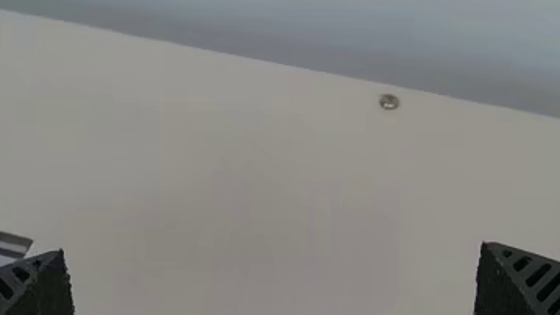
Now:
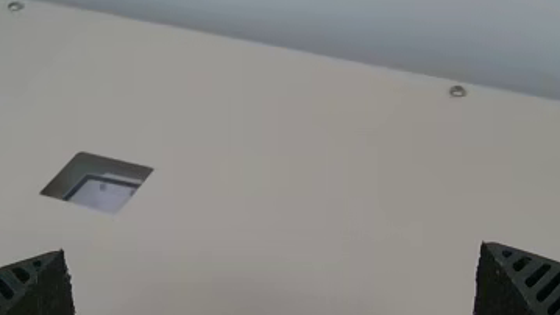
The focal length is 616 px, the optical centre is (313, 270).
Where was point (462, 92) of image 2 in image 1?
[394, 103]
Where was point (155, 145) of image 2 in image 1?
[37, 204]
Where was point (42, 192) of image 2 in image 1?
out of view
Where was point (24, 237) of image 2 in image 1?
out of view
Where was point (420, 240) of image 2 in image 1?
out of view
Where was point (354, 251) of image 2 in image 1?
out of view
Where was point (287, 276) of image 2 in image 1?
out of view
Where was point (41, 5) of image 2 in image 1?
out of view
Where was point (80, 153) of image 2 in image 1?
out of view
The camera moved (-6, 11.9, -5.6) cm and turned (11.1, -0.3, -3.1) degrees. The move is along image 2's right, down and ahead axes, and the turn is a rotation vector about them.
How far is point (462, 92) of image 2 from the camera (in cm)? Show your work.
Match in image 1: (394, 103)
Lens distortion: small
With the camera's turn undone = (394, 103) rotated by (-11.1, 0.3, 3.1) degrees = (400, 231)
Parallax in y = 231 - 92 = 139 px
Pixels from centre = 231 - 270 = -39 px
Depth = (focal length * move down - pixels from centre * move ahead) / parallax = (616 * 11.9 - (-39) * (-5.6)) / 139 = (7330.4 - 218.4) / 139 = 7112 / 139 = 51.2 cm
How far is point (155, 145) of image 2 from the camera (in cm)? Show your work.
Match in image 1: (37, 204)
Lens distortion: small
With the camera's turn undone = (37, 204) rotated by (-11.1, 0.3, 3.1) degrees = (43, 309)
Parallax in y = 309 - 145 = 164 px
Pixels from centre = 309 - 270 = 39 px
Depth = (focal length * move down - pixels from centre * move ahead) / parallax = (616 * 11.9 - 39 * (-5.6)) / 164 = (7330.4 - (-218.4)) / 164 = 7548.8 / 164 = 46.0 cm
